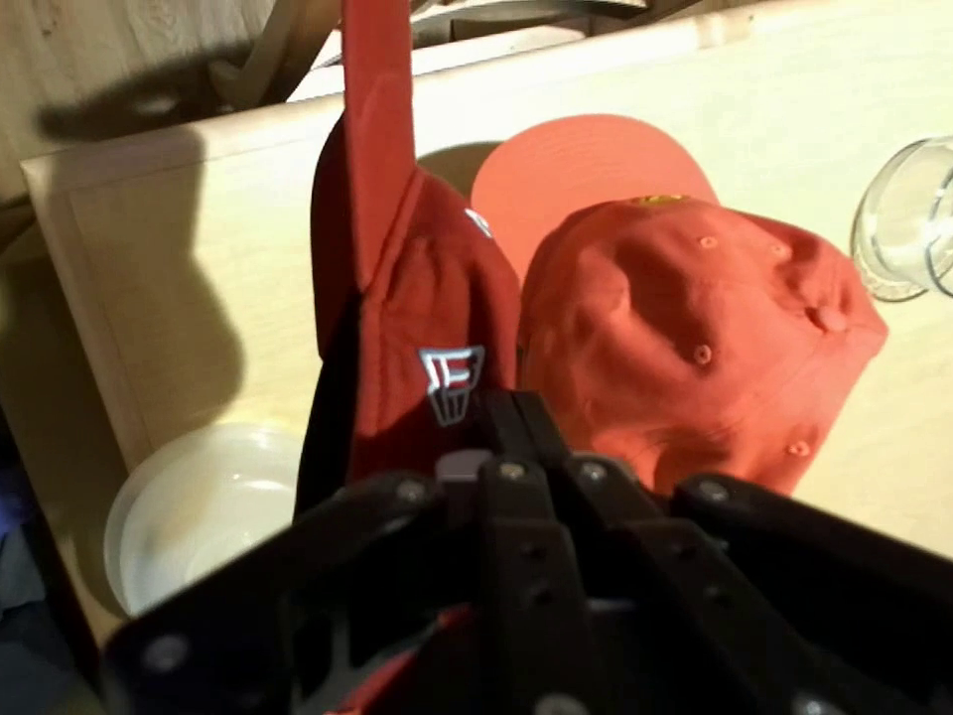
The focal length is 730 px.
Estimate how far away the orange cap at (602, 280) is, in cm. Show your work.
True size: about 22.0 cm
Edge pixels: (475, 196), (829, 429)
Apparent size = sqrt((829 - 475)^2 + (429 - 196)^2) = 424 px
Depth = focal length * true size / apparent size = 730 * 22.0 / 424 = 37.9 cm
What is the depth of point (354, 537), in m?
0.107
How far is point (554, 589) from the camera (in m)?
0.090
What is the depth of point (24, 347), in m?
0.614
